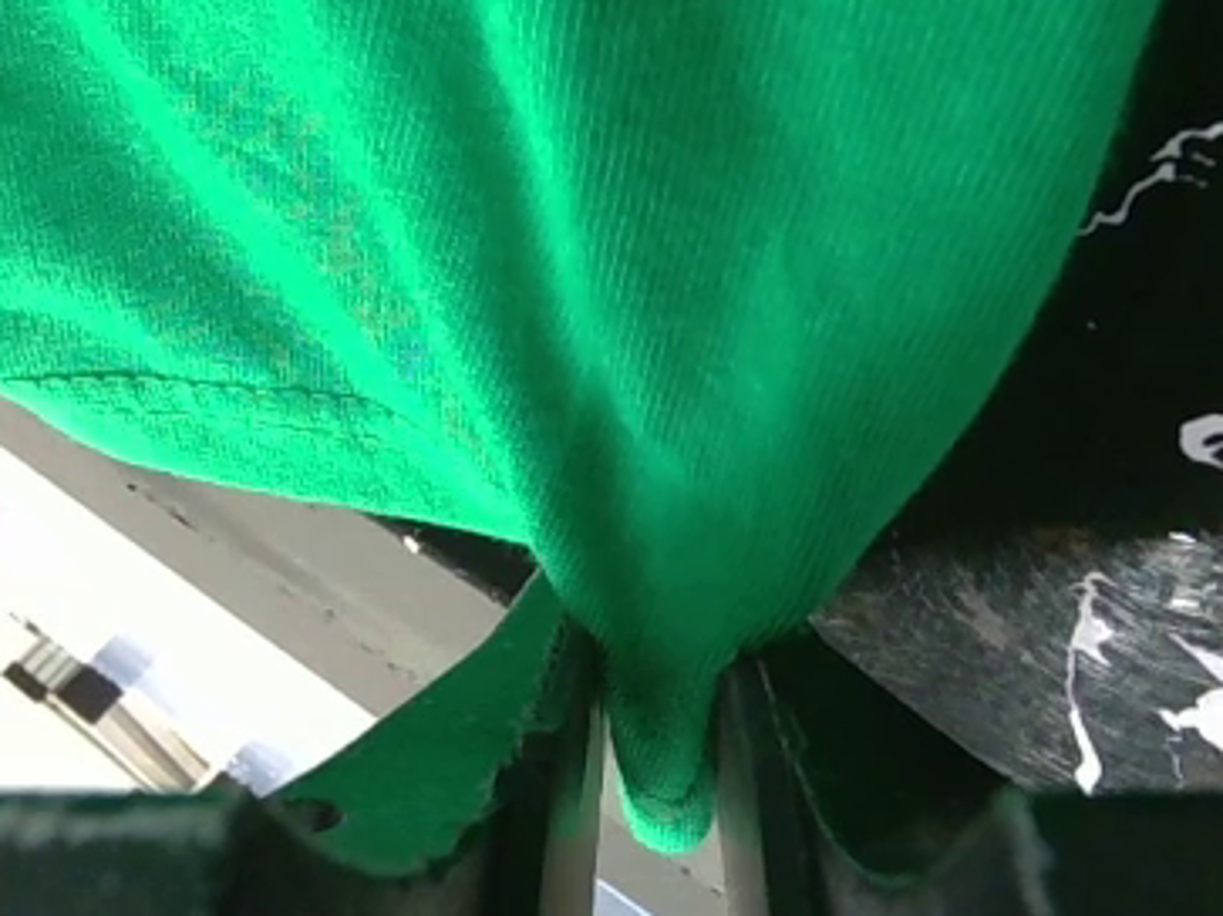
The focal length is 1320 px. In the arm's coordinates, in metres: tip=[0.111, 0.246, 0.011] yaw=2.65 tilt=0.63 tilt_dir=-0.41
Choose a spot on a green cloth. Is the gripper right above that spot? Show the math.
Green cloth: at (496, 52)
Where the gripper would land: (682, 533)
Error right in the image ≈ -0.003 m
Error up in the image ≈ 0.076 m
Image right, in the arm's axes = (cos(yaw), sin(yaw)) = (cos(2.65), sin(2.65)) = (-0.882, 0.472)
Image up, in the arm's axes = (-sin(yaw), cos(yaw)) = (-0.472, -0.882)
Move = error right · image right + error up · image up = -0.003 · (-0.882, 0.472) + 0.076 · (-0.472, -0.882) = (-0.033, -0.068) m
Target = tip + move = (0.111, 0.246) + (-0.033, -0.068) = (0.078, 0.178) m
Length of the move = √((-0.033)² + (-0.068)²) = 0.076 m
Lined up (within 0.02 m)? 0.076 ≥ 0.02, so no
